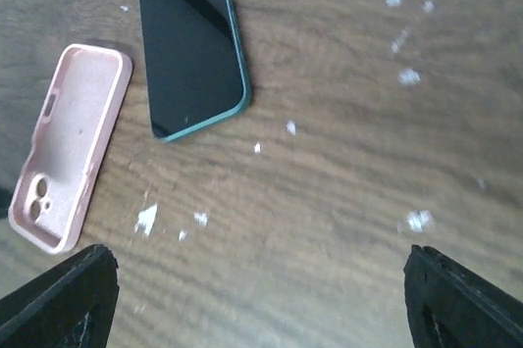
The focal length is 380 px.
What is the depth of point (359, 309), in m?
0.170
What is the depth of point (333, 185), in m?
0.188
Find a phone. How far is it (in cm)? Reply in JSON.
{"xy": [198, 81], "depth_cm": 23.3}
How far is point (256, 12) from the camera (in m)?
0.234
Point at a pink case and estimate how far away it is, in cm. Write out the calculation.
Pixel: (91, 76)
Edge pixels: (36, 244), (99, 48)
Span in the image = √((99 − 36)² + (244 − 48)²) = 206 px
Actual span ≈ 15.6 cm
Depth = focal length × actual span ÷ span in the image = 380 × 15.6 ÷ 206 = 28.8 cm
